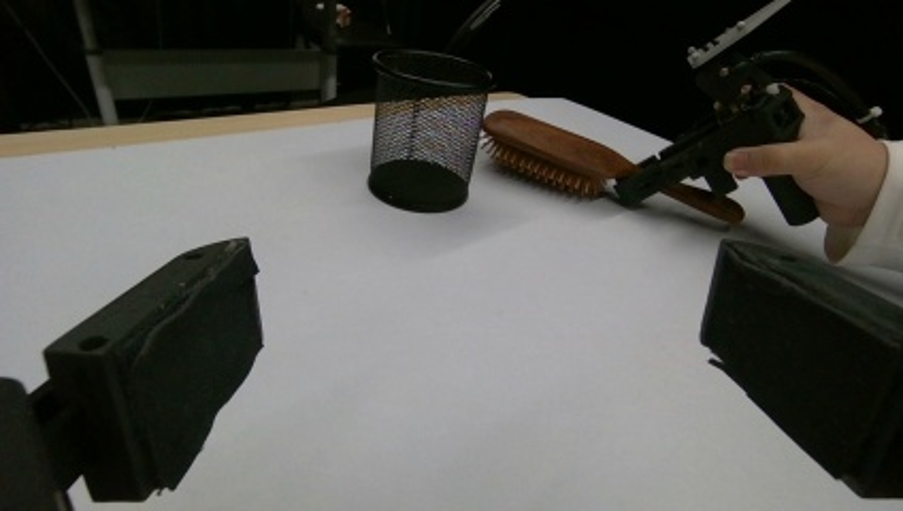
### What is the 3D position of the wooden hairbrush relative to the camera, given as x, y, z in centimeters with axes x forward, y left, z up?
(39.7, -9.8, 8.0)

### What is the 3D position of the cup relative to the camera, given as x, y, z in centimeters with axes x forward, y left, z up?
(30.0, 1.2, 10.9)

